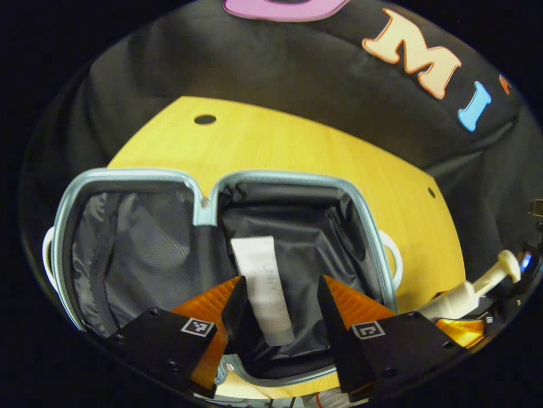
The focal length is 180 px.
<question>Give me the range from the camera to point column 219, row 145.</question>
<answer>~36.5 centimeters</answer>
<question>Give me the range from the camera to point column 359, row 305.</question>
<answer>~8.2 centimeters</answer>
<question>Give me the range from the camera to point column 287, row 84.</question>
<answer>~39.8 centimeters</answer>
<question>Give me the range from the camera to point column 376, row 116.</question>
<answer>~44.1 centimeters</answer>
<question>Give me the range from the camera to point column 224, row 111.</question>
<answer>~44.7 centimeters</answer>
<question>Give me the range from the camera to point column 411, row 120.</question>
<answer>~41.4 centimeters</answer>
